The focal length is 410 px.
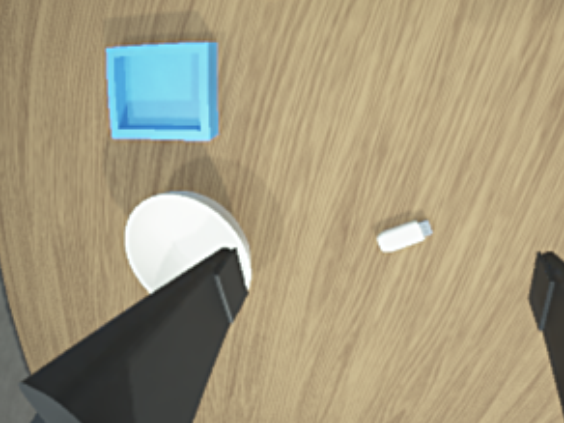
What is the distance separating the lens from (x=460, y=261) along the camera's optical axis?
1.142 ft

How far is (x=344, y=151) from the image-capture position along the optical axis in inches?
12.86

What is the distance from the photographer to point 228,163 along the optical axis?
0.35 meters

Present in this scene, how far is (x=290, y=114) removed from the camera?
323 millimetres

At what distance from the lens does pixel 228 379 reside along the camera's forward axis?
0.48m

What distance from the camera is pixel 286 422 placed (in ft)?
1.63

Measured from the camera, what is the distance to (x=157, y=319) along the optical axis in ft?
0.29

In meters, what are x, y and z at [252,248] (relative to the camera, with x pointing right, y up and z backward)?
(-0.029, -0.034, -0.385)

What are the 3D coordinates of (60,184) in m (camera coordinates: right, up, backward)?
(-0.248, 0.021, -0.408)

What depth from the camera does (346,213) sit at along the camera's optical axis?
0.35 m
